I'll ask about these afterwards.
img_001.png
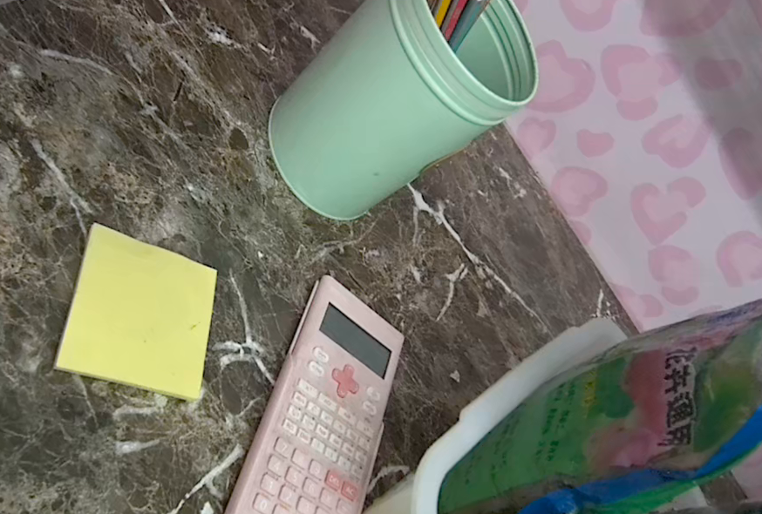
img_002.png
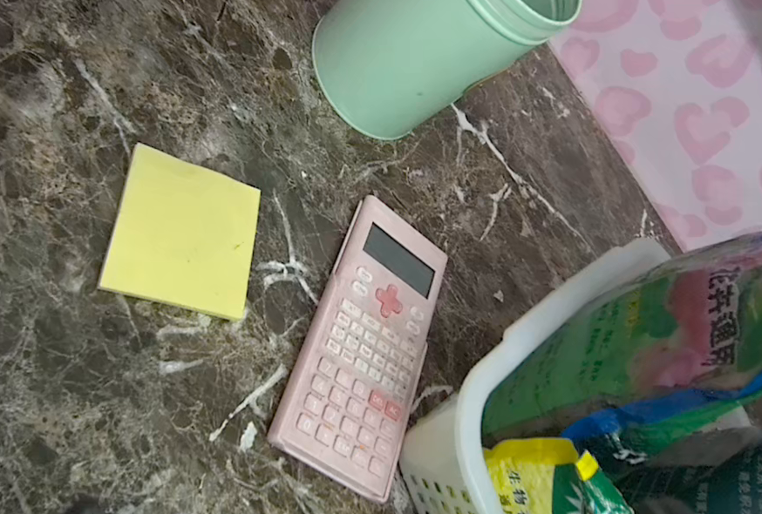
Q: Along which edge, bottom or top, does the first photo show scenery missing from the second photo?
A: top
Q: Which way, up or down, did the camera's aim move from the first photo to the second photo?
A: down
